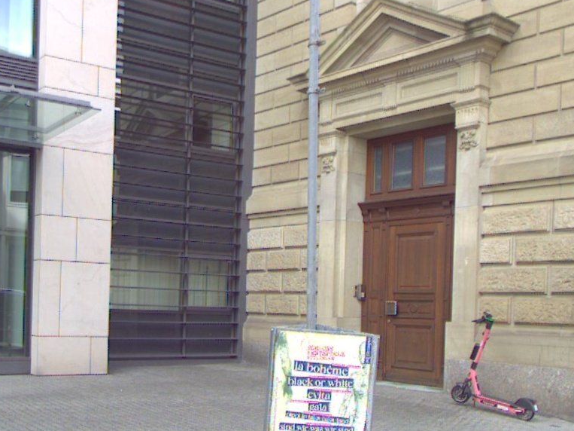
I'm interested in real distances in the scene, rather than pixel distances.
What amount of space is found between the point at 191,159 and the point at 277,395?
9671 millimetres

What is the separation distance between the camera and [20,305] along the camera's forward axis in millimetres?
10912

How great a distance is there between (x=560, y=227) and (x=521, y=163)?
3.10 feet

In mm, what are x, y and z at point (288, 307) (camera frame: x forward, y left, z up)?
(13523, -10, -1590)

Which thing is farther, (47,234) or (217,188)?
(217,188)

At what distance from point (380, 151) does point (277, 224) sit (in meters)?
2.17

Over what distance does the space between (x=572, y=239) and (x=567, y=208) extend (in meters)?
0.40

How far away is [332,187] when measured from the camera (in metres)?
13.0

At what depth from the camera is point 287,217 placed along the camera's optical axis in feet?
45.0

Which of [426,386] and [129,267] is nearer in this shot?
[426,386]

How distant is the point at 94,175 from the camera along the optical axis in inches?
450

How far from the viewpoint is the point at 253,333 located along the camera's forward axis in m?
13.9

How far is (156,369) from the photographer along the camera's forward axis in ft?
38.0

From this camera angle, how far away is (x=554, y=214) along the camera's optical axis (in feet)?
34.2

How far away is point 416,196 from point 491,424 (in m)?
4.45

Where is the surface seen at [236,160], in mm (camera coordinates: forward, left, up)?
(14510, 998, 1001)

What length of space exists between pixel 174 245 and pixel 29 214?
11.2ft

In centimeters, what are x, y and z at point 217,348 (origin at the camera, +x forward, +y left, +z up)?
(1386, 130, -239)

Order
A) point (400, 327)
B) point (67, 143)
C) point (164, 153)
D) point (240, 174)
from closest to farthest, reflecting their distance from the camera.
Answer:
point (67, 143)
point (400, 327)
point (164, 153)
point (240, 174)

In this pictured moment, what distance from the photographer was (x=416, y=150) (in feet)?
41.8

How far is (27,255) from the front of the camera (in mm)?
10854

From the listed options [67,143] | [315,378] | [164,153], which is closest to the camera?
[315,378]
